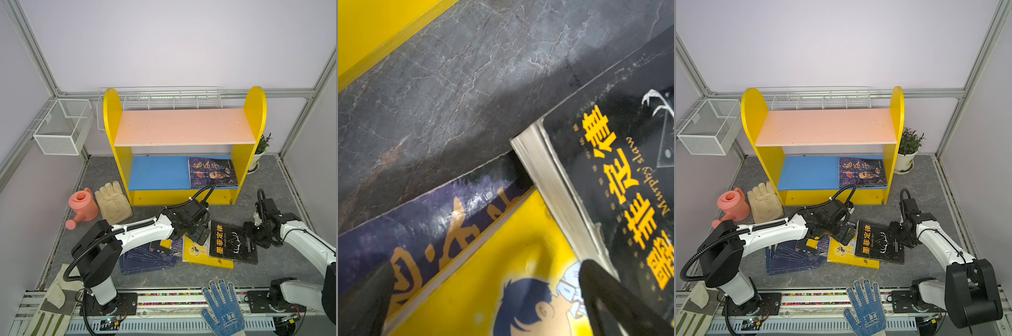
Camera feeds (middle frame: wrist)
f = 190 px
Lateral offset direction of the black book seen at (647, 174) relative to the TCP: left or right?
Right, no doubt.
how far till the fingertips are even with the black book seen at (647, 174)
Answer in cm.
Estimated 4.8 cm.
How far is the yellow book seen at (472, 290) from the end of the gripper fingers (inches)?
Close to 0.4 in.
